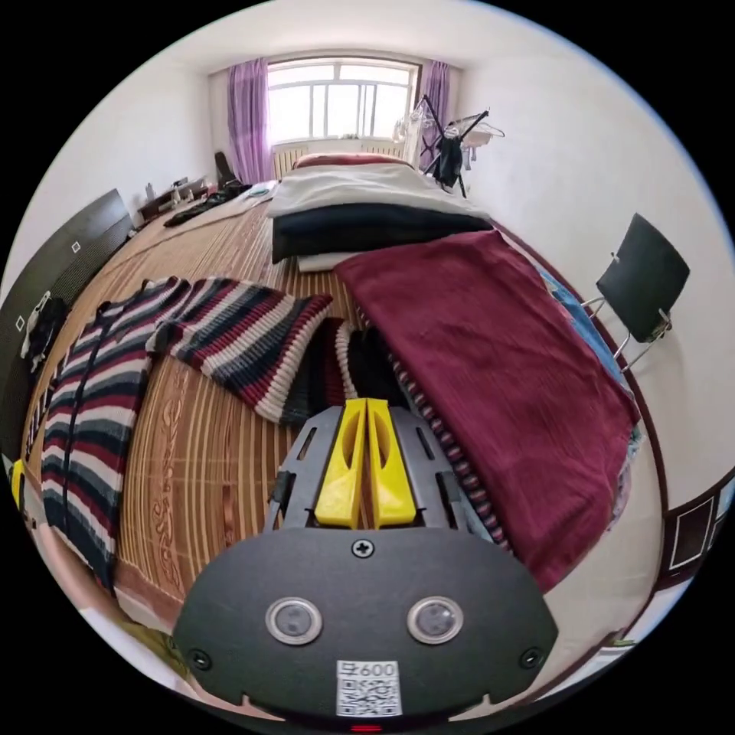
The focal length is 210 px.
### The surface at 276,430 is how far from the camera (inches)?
Roughly 7.4 inches from the viewpoint.

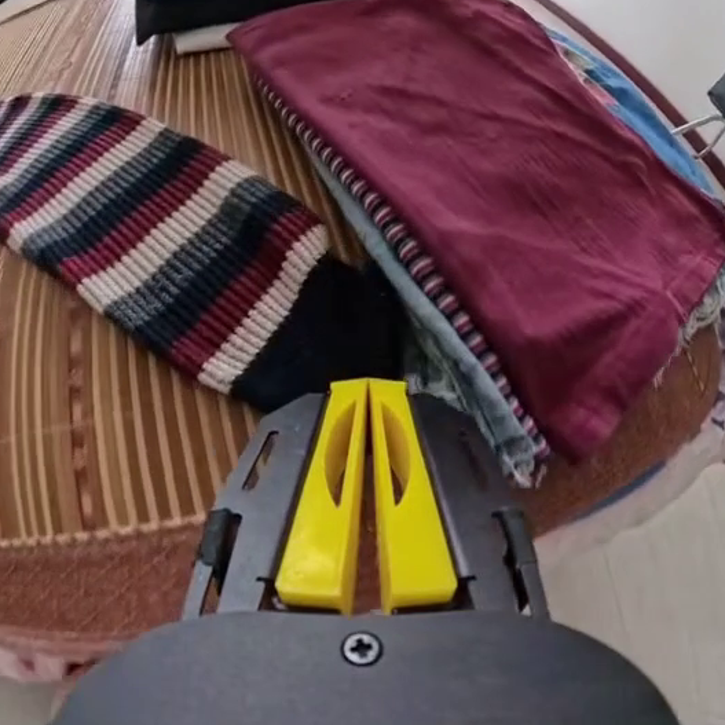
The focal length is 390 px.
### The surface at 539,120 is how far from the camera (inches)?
Roughly 10.5 inches from the viewpoint.

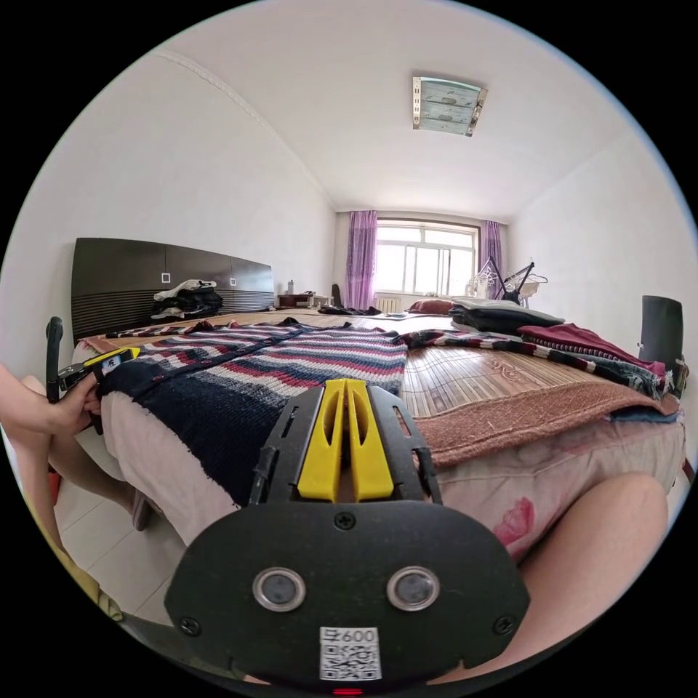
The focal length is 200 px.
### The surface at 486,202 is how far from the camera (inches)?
Roughly 104.1 inches from the viewpoint.

